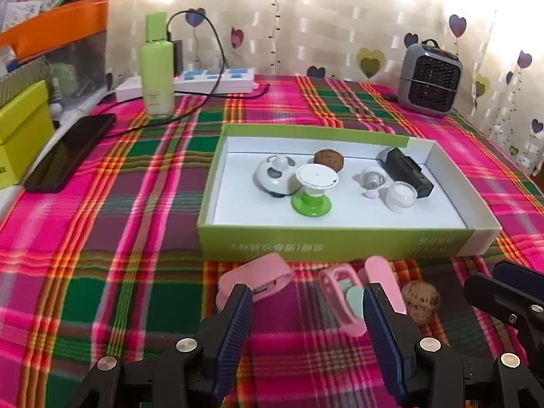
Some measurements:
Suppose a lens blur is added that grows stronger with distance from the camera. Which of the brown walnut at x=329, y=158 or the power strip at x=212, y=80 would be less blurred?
the brown walnut
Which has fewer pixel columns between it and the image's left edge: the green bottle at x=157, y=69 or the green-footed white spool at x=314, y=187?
the green bottle
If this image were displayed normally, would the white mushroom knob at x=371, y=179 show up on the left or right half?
right
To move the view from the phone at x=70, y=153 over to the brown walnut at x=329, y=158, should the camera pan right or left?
right
